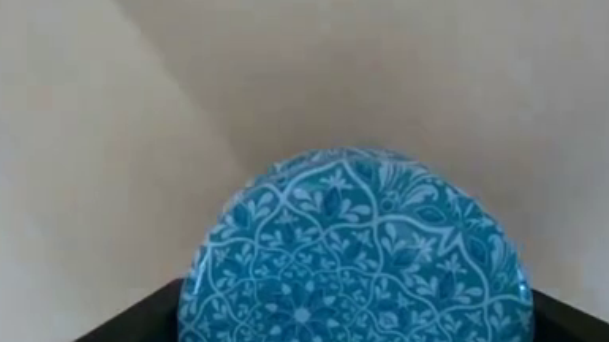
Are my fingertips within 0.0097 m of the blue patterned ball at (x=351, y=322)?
no
